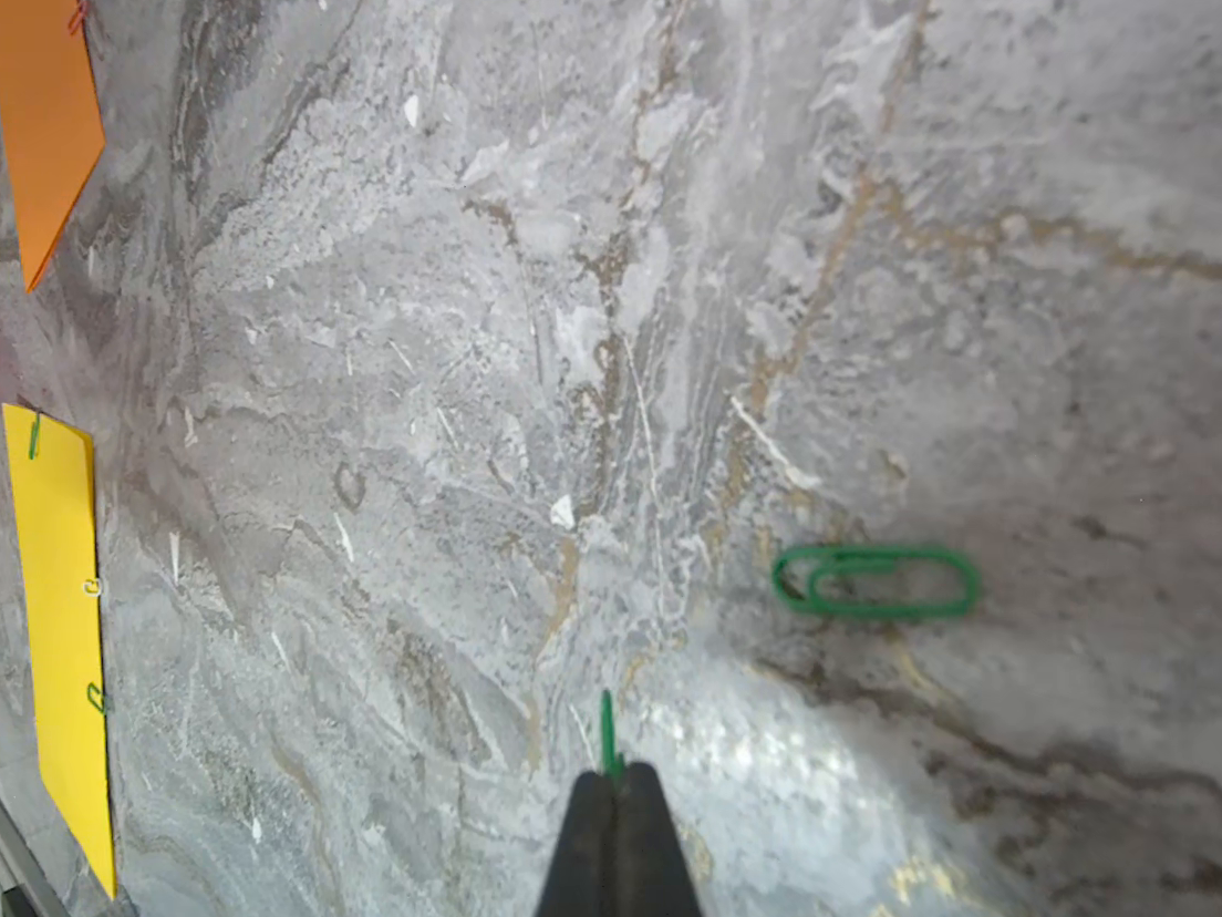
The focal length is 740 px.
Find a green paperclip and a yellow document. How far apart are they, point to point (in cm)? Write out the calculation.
Green paperclip: pixel (836, 560), depth ≈ 10.2 cm
Yellow document: pixel (47, 450), depth ≈ 38.7 cm
Offset in the image plane ≈ 32.8 cm
Depth offset = 38.7 - 10.2 = 28.5 cm
Distance = sqrt(offset in the image plane^2 + depth offset^2) = sqrt(32.8^2 + 28.5^2) = 43.5 cm
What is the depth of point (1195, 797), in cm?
7.8
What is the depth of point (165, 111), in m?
0.252
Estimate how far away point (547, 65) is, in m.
0.132
